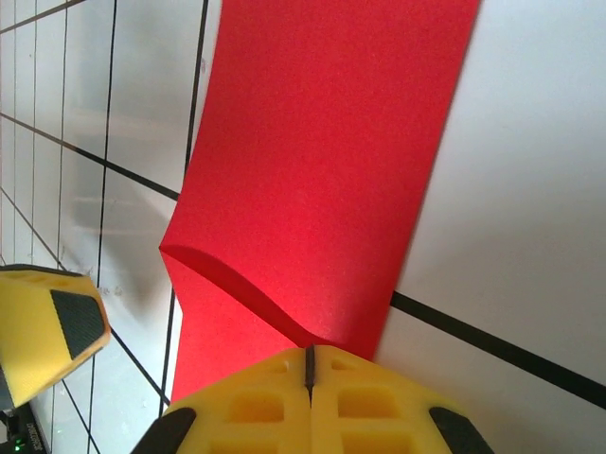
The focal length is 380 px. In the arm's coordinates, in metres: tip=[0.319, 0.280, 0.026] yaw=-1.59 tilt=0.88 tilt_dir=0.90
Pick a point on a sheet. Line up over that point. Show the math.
Sheet: pixel (322, 170)
Spot straight below the gripper: (346, 355)
Gap right in the image ~ -0.006 m
Gap up in the image ~ 0.052 m
Image right, in the arm's axes = (cos(yaw), sin(yaw)) = (cos(-1.59), sin(-1.59)) = (-0.019, -1.000)
Image up, in the arm's axes = (-sin(yaw), cos(yaw)) = (1.000, -0.019)
Move = gap right * image right + gap up * image up = -0.006 * (-0.019, -1.000) + 0.052 * (1.000, -0.019) = (0.052, 0.005) m
New position = tip + move = (0.319, 0.280) + (0.052, 0.005) = (0.371, 0.285) m
Length of the move = sqrt(0.052**2 + 0.005**2) = 0.052 m
Lined up before the move (within 0.02 m)? 0.052 >= 0.02, so no
